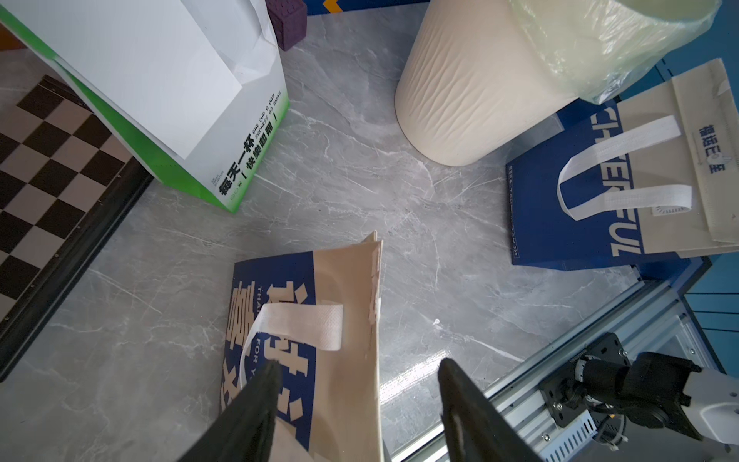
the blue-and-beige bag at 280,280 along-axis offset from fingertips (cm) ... 12.6
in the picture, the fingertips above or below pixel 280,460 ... above
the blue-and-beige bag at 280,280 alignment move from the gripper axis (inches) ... left: 2.9 / down: 2.3
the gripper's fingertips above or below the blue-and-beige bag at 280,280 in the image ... below
